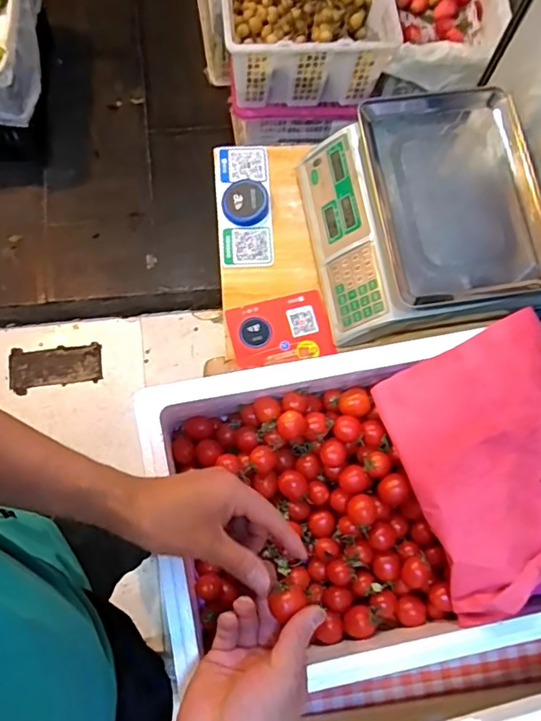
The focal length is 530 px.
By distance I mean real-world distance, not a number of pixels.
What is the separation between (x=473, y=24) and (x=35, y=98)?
1.14m

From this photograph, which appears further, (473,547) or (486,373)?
(486,373)

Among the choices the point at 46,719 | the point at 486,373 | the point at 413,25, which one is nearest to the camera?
the point at 46,719

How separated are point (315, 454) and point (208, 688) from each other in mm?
249

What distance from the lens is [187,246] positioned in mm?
1577

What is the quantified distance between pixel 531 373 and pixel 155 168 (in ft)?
5.01

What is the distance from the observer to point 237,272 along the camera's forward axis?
35.54 inches

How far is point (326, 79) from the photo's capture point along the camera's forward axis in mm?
1209

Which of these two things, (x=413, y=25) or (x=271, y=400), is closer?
(x=271, y=400)

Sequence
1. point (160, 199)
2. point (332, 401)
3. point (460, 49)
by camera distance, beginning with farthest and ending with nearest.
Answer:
point (160, 199)
point (460, 49)
point (332, 401)

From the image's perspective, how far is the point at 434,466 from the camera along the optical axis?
1.621 ft

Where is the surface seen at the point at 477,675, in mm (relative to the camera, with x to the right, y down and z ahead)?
(227, 346, 562)

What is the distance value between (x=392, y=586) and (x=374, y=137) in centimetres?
64.5

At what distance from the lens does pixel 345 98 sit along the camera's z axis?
50.05 inches

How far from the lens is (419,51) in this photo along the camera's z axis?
1224 millimetres

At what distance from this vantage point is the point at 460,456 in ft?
1.61

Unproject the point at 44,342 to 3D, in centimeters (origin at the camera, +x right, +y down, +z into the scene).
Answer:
(-66.8, -5.0, 157.0)

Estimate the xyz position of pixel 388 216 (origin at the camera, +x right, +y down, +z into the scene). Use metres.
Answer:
(0.176, -0.211, 0.817)

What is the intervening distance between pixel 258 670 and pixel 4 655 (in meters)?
0.17

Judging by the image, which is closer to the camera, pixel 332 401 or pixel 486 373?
pixel 486 373

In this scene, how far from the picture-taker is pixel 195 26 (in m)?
1.85

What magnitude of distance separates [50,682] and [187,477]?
164 millimetres

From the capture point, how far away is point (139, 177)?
1.72m
